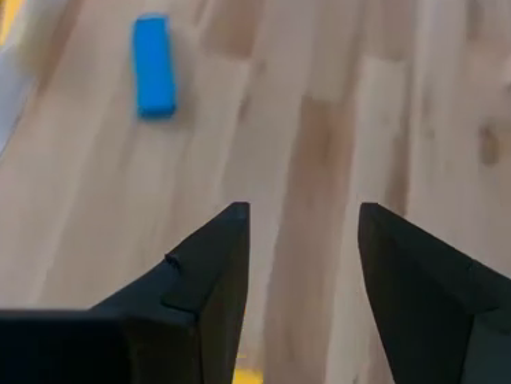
How far does the small blue block @ (151, 39) sit to either side of the jaws?
9.7cm to the left
